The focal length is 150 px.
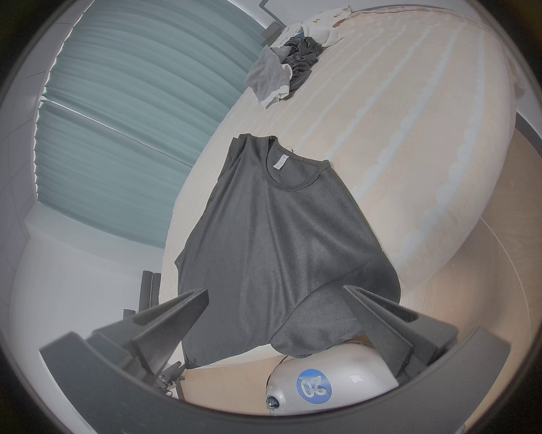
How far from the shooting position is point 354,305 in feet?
0.236

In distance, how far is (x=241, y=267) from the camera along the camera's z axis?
25.1 cm

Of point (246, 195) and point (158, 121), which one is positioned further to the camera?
point (158, 121)

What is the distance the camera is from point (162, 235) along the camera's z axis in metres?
2.084

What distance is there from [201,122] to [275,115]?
1.389 metres

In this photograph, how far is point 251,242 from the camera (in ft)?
0.828

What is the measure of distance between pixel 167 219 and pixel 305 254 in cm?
238.2

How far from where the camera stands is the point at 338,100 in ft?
0.701

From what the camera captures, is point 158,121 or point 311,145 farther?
point 158,121

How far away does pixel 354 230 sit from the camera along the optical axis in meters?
0.140

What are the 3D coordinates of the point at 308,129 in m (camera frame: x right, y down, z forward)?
(0.072, -0.166, 0.249)

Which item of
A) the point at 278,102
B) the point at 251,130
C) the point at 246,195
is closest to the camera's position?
the point at 246,195

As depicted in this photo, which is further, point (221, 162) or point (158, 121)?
point (158, 121)

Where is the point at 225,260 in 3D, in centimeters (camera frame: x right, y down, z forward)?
(-9.5, 9.1, 29.4)

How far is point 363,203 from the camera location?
0.144m

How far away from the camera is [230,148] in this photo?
444mm

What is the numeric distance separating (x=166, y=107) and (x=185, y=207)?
3.912 feet

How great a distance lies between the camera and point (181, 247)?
1.993 feet

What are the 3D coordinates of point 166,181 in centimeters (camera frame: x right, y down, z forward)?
(-131.2, -43.8, 157.0)

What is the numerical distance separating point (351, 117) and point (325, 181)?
0.399ft

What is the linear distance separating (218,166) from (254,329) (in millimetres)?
581

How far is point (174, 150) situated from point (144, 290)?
2.008 meters

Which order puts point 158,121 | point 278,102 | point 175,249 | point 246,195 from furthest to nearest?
point 158,121 → point 175,249 → point 278,102 → point 246,195
